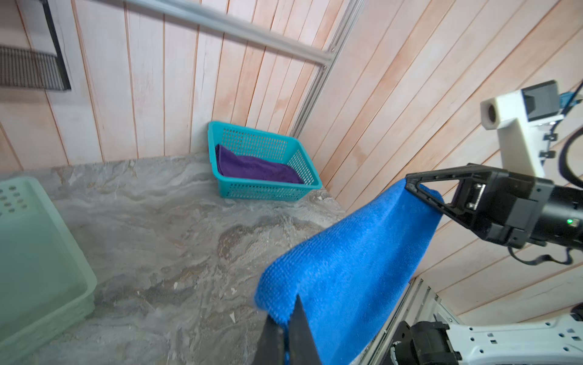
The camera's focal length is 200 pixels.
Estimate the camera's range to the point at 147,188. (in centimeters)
53.5 centimeters from the camera.
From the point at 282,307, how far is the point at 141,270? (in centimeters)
Close to 45.3 centimeters.
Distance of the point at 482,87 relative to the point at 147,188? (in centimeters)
I'd say 91.9 centimeters.
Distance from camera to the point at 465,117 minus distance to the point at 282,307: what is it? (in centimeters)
Close to 49.5 centimeters.
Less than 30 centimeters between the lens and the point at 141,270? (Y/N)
N
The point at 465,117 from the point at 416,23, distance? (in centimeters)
approx 29.8 centimeters
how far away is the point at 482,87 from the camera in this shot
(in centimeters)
The depth is 54.1 centimeters.
